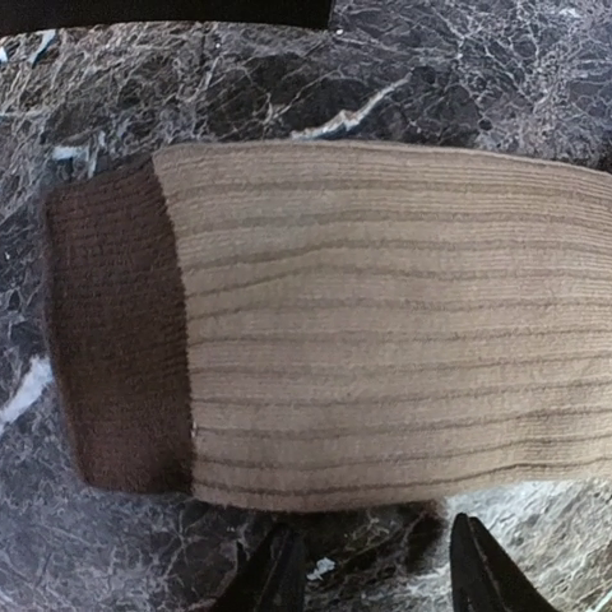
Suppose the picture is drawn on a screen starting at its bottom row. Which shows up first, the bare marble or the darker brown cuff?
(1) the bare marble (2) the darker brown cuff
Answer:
2
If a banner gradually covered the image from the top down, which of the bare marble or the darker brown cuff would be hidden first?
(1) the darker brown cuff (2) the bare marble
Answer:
2
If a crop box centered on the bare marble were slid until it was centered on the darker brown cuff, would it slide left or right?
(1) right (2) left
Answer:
2
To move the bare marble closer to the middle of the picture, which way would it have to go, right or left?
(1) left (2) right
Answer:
1
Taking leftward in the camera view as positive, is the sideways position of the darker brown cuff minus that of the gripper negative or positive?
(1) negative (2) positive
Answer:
2
